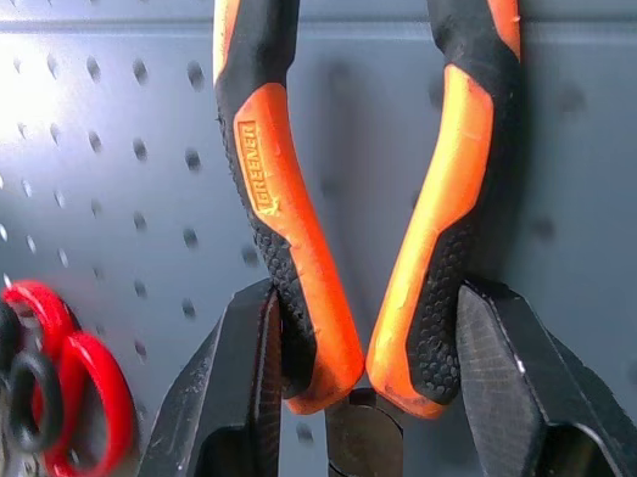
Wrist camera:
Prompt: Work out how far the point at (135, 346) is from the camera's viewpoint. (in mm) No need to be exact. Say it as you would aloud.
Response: one hundred seventy millimetres

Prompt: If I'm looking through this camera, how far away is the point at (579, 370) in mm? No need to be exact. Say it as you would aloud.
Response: sixty-six millimetres

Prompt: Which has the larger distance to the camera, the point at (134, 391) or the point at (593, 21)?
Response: the point at (134, 391)

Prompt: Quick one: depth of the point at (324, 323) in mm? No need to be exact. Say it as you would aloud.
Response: eighty-five millimetres

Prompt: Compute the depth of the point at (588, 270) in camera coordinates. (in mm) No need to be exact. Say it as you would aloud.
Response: ninety-two millimetres

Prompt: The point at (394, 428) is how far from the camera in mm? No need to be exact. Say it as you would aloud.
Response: ninety-six millimetres

